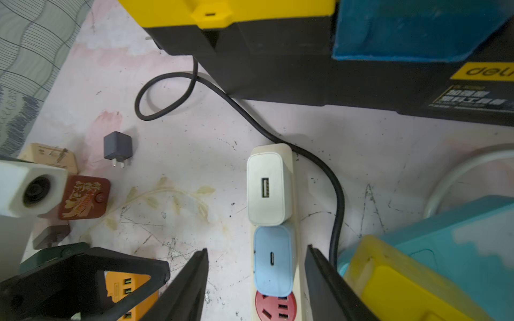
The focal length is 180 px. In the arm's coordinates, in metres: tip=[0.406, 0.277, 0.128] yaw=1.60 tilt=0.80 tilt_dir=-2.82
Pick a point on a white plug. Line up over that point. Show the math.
White plug: pixel (268, 174)
Going straight down, the gripper lands at: (269, 248)
Error right in the picture ~ 0.004 m
Error up in the picture ~ 0.046 m
Picture right, in the arm's axes = (cos(yaw), sin(yaw)) = (cos(1.60), sin(1.60)) = (-0.029, 1.000)
Picture up, in the arm's axes = (-sin(yaw), cos(yaw)) = (-1.000, -0.029)
Move = error right * picture right + error up * picture up = 0.004 * (-0.029, 1.000) + 0.046 * (-1.000, -0.029) = (-0.046, 0.003) m
Target = tip + move = (0.406, 0.277) + (-0.046, 0.003) = (0.360, 0.280) m
Length of the move = sqrt((-0.046)**2 + 0.003**2) = 0.046 m
Already lined up (within 0.02 m)? 0.046 >= 0.02, so no
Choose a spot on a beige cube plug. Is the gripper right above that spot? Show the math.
Beige cube plug: pixel (50, 157)
Going straight down, the gripper lands at: (269, 248)
Error right in the picture ~ -0.375 m
Error up in the picture ~ 0.102 m
Picture right, in the arm's axes = (cos(yaw), sin(yaw)) = (cos(1.60), sin(1.60)) = (-0.029, 1.000)
Picture up, in the arm's axes = (-sin(yaw), cos(yaw)) = (-1.000, -0.029)
Move = error right * picture right + error up * picture up = -0.375 * (-0.029, 1.000) + 0.102 * (-1.000, -0.029) = (-0.091, -0.378) m
Target = tip + move = (0.406, 0.277) + (-0.091, -0.378) = (0.315, -0.101) m
Length of the move = sqrt((-0.091)**2 + (-0.378)**2) = 0.389 m
Lined up (within 0.02 m)? 0.389 >= 0.02, so no
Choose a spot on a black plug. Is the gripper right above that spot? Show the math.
Black plug: pixel (116, 141)
Going straight down, the gripper lands at: (269, 248)
Error right in the picture ~ -0.245 m
Error up in the picture ~ 0.119 m
Picture right, in the arm's axes = (cos(yaw), sin(yaw)) = (cos(1.60), sin(1.60)) = (-0.029, 1.000)
Picture up, in the arm's axes = (-sin(yaw), cos(yaw)) = (-1.000, -0.029)
Move = error right * picture right + error up * picture up = -0.245 * (-0.029, 1.000) + 0.119 * (-1.000, -0.029) = (-0.112, -0.248) m
Target = tip + move = (0.406, 0.277) + (-0.112, -0.248) = (0.294, 0.029) m
Length of the move = sqrt((-0.112)**2 + (-0.248)**2) = 0.272 m
Lined up (within 0.02 m)? 0.272 >= 0.02, so no
